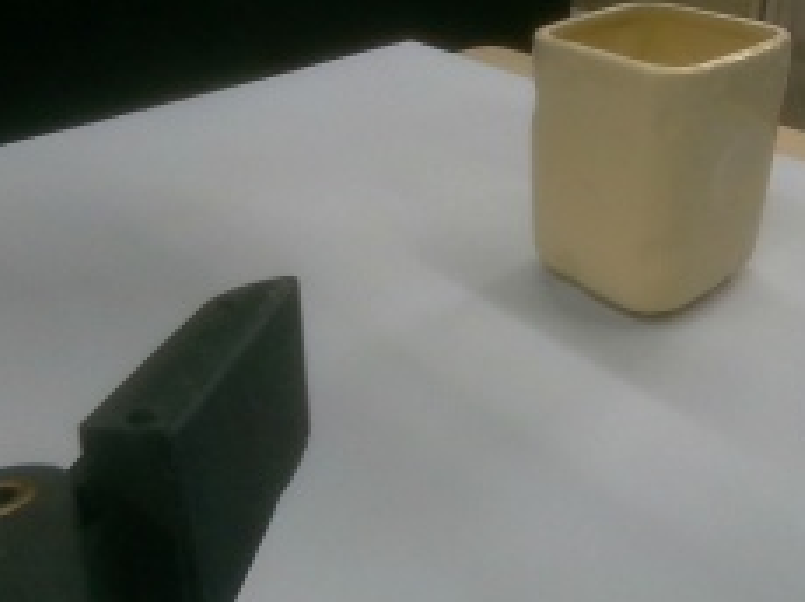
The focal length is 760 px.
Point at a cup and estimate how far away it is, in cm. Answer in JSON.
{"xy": [659, 155], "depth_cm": 28.3}
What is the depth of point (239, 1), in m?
0.885
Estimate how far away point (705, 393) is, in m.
0.294
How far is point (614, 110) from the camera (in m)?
0.285
